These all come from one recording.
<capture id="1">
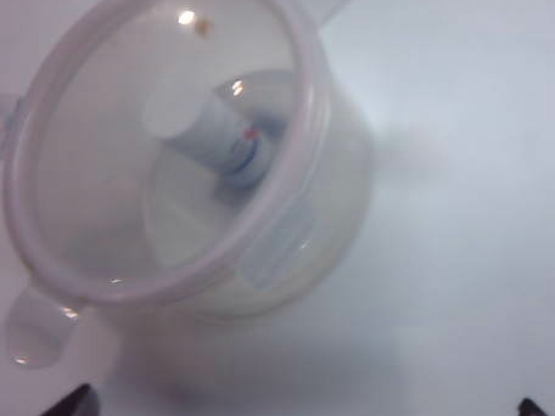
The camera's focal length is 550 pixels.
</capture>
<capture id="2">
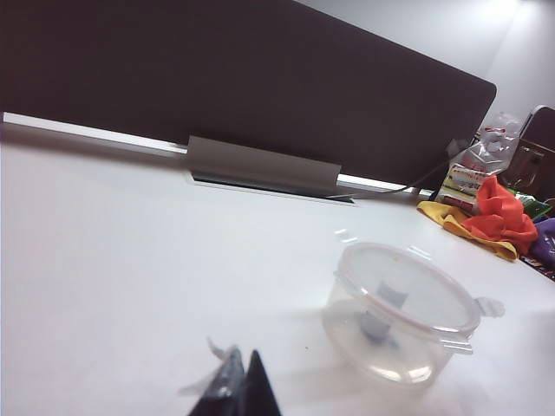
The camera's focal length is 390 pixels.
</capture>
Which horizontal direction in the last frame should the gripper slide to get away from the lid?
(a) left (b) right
a
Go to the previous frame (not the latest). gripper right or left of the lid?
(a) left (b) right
b
